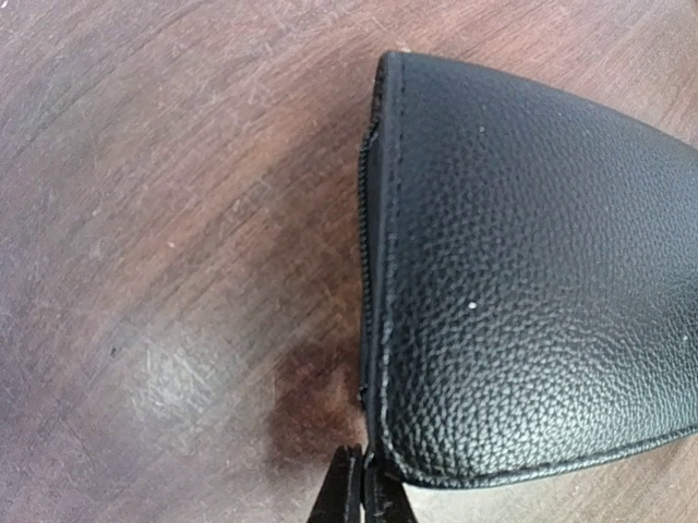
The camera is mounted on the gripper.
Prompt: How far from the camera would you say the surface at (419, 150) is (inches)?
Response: 3.0 inches

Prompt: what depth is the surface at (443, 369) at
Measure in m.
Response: 0.070 metres

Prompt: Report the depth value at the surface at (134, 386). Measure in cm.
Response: 9.4 centimetres

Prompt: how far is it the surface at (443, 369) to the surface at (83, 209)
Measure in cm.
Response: 11.0 centimetres

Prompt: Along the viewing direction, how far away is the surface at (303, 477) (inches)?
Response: 4.0 inches

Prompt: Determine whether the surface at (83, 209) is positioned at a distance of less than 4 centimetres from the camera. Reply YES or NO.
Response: NO

